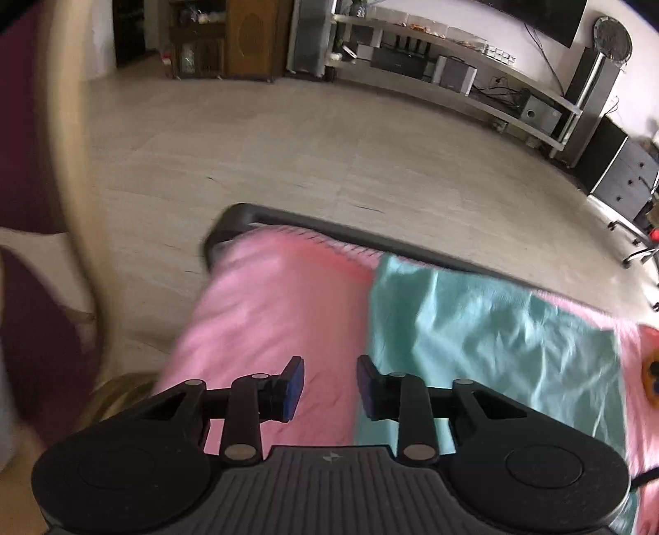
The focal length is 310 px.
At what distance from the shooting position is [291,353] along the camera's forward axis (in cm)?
22.4

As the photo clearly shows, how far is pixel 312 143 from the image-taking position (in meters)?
1.121

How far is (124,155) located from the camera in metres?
0.958

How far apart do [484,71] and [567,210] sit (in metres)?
1.045

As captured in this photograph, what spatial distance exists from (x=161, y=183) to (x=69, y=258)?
0.879 meters

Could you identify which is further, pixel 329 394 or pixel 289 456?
pixel 329 394

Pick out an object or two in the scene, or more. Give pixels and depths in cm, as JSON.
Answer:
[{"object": "pink towel", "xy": [271, 312], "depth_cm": 24.1}, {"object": "mint-green garment", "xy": [494, 329], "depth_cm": 25.2}]

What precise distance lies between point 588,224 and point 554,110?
0.787m

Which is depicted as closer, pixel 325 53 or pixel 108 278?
pixel 108 278

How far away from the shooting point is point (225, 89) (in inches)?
56.18

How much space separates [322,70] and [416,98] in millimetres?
652

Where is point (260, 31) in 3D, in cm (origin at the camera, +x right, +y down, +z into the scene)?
(-41.4, -149.3, 125.3)

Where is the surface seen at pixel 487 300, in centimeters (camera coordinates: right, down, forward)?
(14.7, 0.9, 26.3)

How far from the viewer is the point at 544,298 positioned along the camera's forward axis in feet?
0.917

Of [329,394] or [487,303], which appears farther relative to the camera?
[487,303]

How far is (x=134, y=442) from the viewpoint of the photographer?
57mm

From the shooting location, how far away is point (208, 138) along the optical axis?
3.500 ft

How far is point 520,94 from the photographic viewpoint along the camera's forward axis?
1445mm
